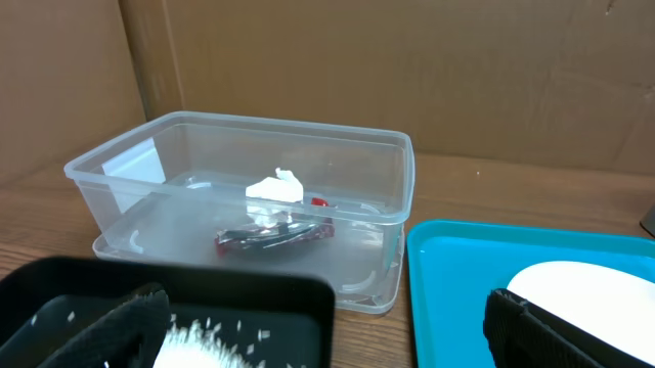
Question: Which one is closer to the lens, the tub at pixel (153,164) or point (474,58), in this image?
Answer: The tub at pixel (153,164) is nearer the lens.

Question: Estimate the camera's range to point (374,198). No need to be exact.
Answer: 443 mm from the camera.

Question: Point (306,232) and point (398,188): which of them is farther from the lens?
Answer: The more distant is point (398,188).

